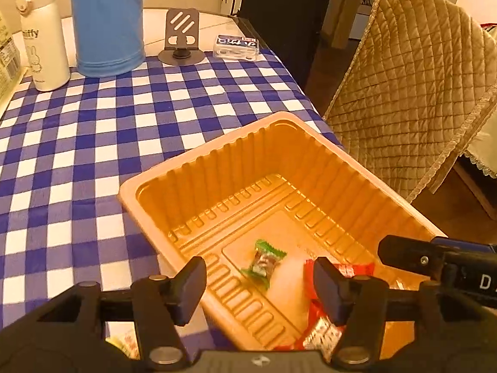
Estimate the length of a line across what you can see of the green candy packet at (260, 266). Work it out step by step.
Actual size ≈ 3.5 cm
Edges: (254, 278), (272, 245)
Apparent size = √((272 - 254)² + (278 - 245)²) = 38 px
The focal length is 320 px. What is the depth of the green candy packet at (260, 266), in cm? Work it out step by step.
Depth = focal length × actual size / apparent size = 320 × 3.5 / 38 = 29.5 cm
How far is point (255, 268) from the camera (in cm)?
28.1
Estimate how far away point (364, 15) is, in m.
2.70
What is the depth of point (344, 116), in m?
0.96
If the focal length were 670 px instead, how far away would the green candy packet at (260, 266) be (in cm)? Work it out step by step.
Depth = focal length × actual size / apparent size = 670 × 3.5 / 38 = 61.7 cm
